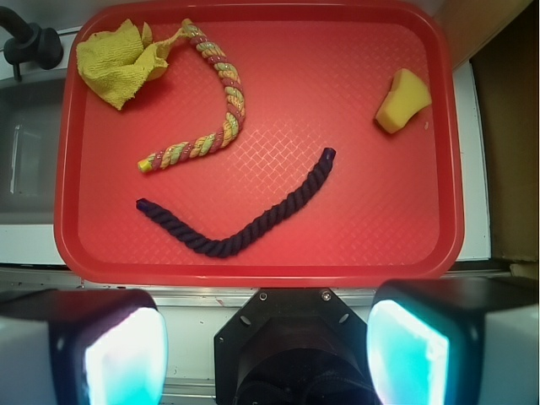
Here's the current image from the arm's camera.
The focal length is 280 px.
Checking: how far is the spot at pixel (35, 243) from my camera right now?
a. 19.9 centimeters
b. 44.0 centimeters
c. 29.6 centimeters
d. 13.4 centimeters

c

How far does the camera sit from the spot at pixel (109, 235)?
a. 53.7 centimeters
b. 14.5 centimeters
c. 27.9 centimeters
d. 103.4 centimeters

c

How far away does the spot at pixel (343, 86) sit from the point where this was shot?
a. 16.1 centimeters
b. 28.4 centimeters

b

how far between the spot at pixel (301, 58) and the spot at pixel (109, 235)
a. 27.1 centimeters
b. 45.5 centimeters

a

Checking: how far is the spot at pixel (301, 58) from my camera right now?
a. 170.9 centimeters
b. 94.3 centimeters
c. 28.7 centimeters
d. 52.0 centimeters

c

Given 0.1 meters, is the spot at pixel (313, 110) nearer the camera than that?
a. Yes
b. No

b

